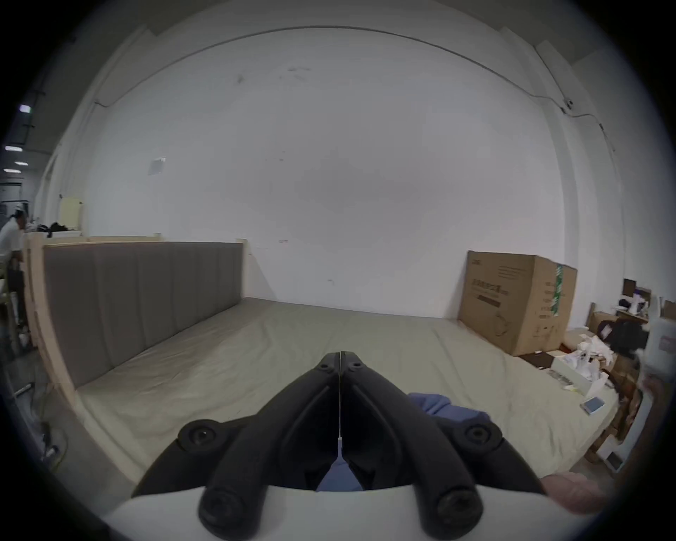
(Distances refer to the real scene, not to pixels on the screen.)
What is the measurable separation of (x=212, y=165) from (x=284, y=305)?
1.173 m

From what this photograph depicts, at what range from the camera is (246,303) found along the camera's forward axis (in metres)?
1.103

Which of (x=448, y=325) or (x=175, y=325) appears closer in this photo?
(x=175, y=325)

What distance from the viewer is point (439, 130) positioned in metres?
1.113

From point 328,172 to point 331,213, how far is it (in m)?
0.270

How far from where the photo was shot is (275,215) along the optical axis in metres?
1.212

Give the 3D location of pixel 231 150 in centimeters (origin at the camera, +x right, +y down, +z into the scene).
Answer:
(-78.0, -88.5, 115.5)

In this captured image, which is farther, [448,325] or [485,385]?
[448,325]

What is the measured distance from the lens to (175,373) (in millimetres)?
391

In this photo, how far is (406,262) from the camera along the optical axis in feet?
4.047

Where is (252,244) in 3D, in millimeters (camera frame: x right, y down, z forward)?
(-565, -174, 1233)

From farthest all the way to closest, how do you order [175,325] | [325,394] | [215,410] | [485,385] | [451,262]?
[451,262]
[175,325]
[485,385]
[215,410]
[325,394]

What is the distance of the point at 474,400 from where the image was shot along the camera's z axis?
415mm

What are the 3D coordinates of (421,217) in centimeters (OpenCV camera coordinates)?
(54.2, -35.2, 119.8)

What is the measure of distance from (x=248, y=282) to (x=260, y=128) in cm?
111.2

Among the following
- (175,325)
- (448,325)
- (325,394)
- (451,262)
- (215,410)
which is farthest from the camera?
(451,262)

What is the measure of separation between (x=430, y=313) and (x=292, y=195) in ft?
3.990

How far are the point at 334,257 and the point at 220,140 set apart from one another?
49.94 inches

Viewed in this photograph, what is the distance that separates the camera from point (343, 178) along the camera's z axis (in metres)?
1.179

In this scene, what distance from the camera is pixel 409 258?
1230 mm

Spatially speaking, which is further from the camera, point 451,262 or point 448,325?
point 451,262

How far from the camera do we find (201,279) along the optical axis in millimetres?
756

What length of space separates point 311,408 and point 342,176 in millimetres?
1291
